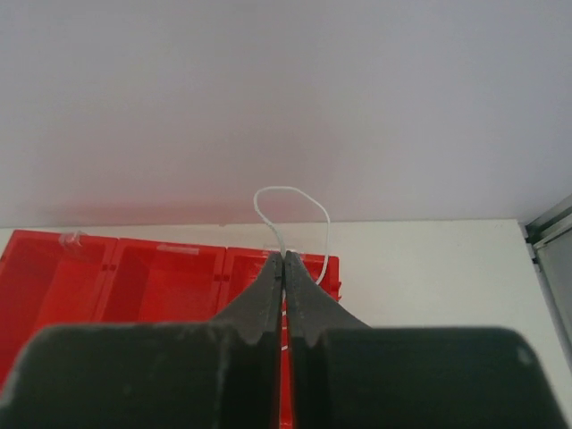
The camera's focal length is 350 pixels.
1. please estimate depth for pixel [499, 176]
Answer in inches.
The camera sees pixel [499, 176] at a depth of 15.1 in.
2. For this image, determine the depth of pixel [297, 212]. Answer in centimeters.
Pixel [297, 212] is at a depth of 44.9 cm.
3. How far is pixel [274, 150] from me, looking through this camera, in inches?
The range from the camera to pixel [274, 150] is 13.2 in.
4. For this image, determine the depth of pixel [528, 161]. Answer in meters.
The distance between the lens and pixel [528, 161] is 0.359 m.
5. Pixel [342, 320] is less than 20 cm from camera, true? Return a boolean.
true
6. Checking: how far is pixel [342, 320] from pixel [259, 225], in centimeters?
distance from pixel [342, 320] to pixel [259, 225] is roughly 39.5 cm
